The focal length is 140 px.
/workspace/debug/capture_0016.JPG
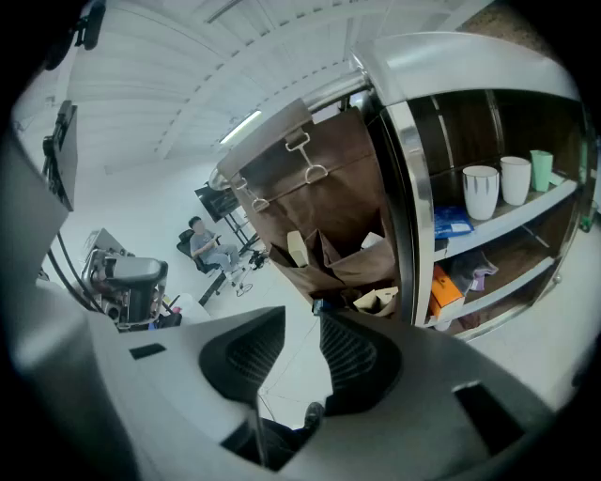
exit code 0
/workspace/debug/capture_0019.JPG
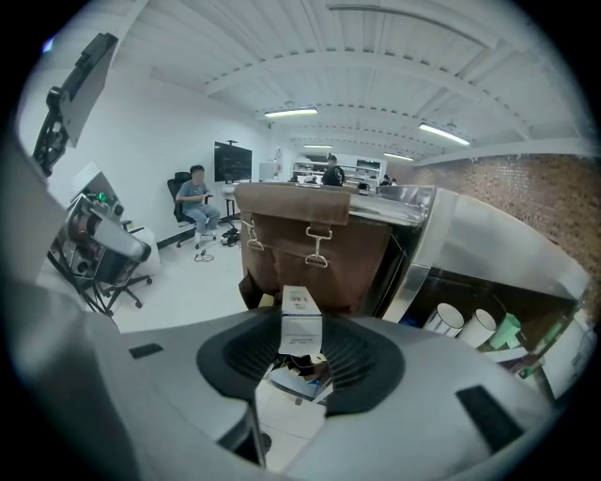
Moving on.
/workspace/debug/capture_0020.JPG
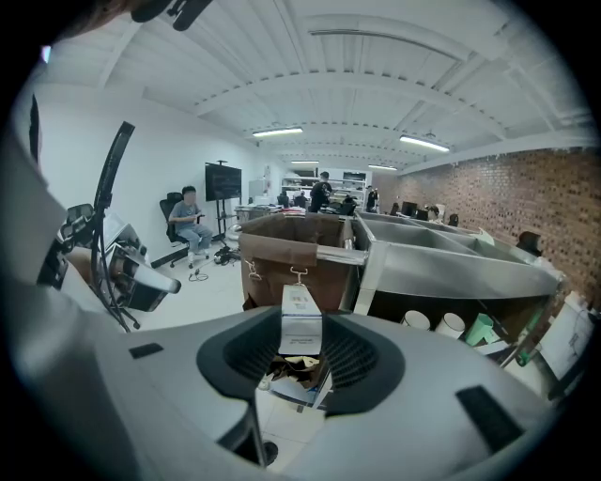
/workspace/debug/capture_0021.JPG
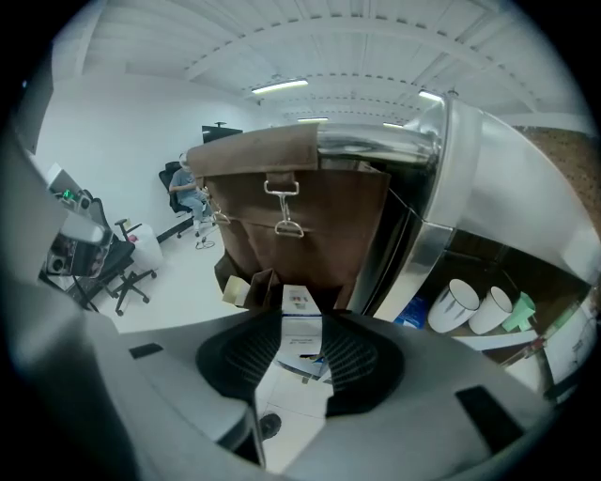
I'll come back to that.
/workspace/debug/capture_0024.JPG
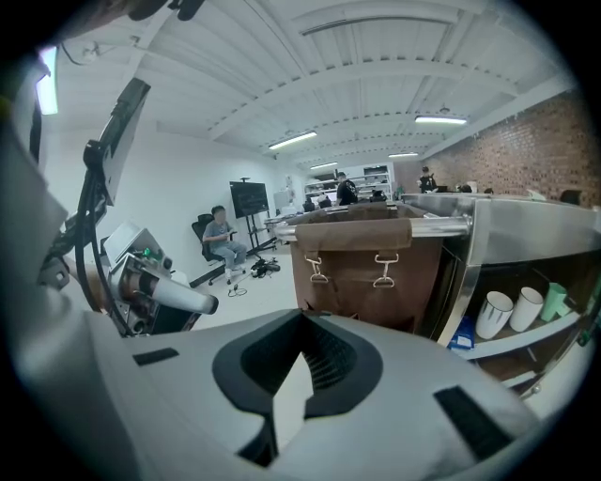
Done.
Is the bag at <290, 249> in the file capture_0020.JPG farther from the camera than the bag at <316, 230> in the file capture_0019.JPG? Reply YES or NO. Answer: YES.
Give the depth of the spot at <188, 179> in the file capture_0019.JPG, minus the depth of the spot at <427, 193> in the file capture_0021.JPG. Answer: 78.2 inches.
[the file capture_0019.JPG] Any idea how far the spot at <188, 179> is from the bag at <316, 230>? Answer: 117.2 inches.
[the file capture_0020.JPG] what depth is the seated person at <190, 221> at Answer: 81.1 inches.
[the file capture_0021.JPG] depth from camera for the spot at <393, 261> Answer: 4.8 inches.
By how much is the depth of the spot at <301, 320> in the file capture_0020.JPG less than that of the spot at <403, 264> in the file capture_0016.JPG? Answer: 6.0 inches.
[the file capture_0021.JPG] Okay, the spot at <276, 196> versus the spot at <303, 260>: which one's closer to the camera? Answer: The spot at <276, 196>.
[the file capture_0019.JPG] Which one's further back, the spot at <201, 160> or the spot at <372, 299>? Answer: The spot at <201, 160>.
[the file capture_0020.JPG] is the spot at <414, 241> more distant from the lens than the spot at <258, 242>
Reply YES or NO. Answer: YES.
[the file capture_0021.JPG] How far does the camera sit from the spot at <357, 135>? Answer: 3.1 inches.
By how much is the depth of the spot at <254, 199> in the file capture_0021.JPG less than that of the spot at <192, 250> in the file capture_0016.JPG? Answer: 75.1 inches.
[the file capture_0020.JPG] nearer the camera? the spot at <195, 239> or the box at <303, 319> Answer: The box at <303, 319>.
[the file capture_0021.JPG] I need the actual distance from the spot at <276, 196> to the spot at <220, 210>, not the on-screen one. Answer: 3.5 inches.
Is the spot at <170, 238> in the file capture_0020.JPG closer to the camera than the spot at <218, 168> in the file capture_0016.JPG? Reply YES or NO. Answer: NO.
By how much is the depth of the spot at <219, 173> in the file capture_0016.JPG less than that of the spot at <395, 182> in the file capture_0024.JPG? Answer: 151.3 inches.
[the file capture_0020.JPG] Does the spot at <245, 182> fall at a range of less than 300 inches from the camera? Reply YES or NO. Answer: YES.
